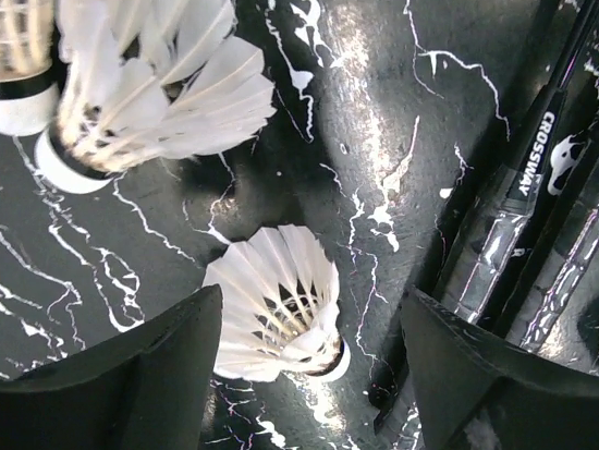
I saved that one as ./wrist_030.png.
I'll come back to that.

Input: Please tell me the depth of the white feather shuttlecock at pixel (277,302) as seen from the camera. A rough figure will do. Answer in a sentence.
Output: The photo places the white feather shuttlecock at pixel (277,302) at a depth of 187 millimeters.
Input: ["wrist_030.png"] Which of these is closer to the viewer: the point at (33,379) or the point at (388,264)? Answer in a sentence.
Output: Of the two, the point at (33,379) and the point at (388,264), the one nearest the camera is the point at (33,379).
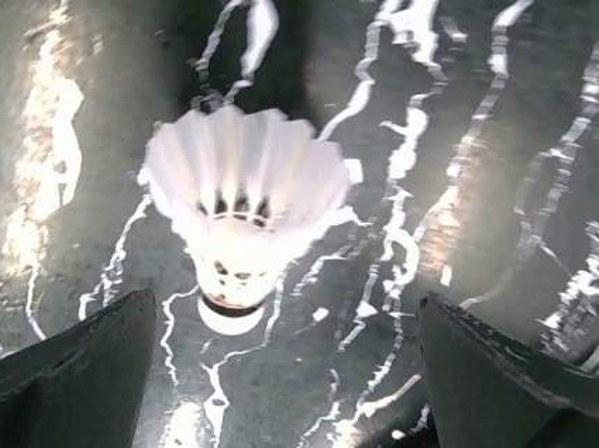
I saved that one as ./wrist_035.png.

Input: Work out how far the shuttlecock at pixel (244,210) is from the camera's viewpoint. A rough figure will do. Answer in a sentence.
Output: Along the camera's viewing axis, the shuttlecock at pixel (244,210) is 188 millimeters out.
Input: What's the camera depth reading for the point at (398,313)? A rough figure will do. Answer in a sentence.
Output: The range from the camera to the point at (398,313) is 253 millimeters.
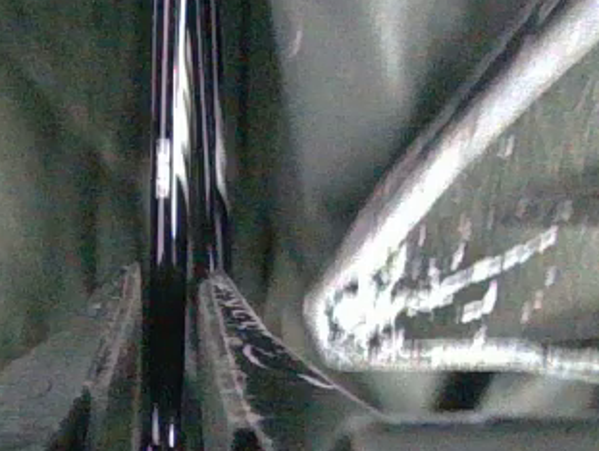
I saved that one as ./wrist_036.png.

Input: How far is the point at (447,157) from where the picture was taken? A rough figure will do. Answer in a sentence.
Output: The distance from the camera to the point at (447,157) comes out to 88 millimeters.
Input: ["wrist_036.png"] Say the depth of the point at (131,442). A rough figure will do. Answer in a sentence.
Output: From where the picture was taken, the point at (131,442) is about 119 millimeters away.
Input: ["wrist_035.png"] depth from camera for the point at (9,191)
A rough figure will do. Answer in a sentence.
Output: From where the picture was taken, the point at (9,191) is about 201 millimeters away.
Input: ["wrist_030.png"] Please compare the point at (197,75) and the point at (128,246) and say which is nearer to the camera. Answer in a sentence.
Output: Between the point at (197,75) and the point at (128,246), the one closer to the camera is the point at (197,75).
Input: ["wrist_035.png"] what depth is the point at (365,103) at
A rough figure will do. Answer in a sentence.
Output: The z-distance from the camera to the point at (365,103) is 210 millimeters.
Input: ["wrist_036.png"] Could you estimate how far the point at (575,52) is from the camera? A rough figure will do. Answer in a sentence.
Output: The estimated depth of the point at (575,52) from the camera is 76 millimeters.
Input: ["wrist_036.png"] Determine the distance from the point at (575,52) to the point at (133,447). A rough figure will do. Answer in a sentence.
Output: A string stretched from the point at (575,52) to the point at (133,447) would measure 86 millimeters.
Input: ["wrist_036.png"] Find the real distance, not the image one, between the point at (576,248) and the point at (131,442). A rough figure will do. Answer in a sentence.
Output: Between the point at (576,248) and the point at (131,442), the distance is 72 millimeters.
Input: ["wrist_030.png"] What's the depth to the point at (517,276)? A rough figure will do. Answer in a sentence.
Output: Measured from the camera, the point at (517,276) is 215 millimeters away.
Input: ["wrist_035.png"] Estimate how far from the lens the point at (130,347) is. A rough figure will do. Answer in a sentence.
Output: Measured from the camera, the point at (130,347) is 125 millimeters away.
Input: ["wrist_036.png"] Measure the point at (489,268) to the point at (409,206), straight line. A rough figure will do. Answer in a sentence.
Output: As the crow flies, the point at (489,268) to the point at (409,206) is 13 millimeters.
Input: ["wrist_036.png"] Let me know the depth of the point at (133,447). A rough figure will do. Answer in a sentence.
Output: The depth of the point at (133,447) is 120 millimeters.
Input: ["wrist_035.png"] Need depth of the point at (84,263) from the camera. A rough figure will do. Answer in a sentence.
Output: Relative to the camera, the point at (84,263) sits at a depth of 218 millimeters.
